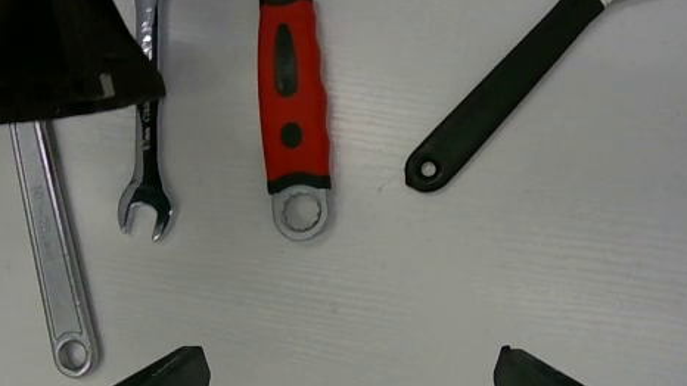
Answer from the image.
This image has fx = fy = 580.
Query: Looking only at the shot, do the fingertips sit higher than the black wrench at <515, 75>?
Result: no
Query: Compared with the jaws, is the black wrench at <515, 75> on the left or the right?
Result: right
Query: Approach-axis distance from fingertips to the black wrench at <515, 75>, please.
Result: about 18.6 centimeters
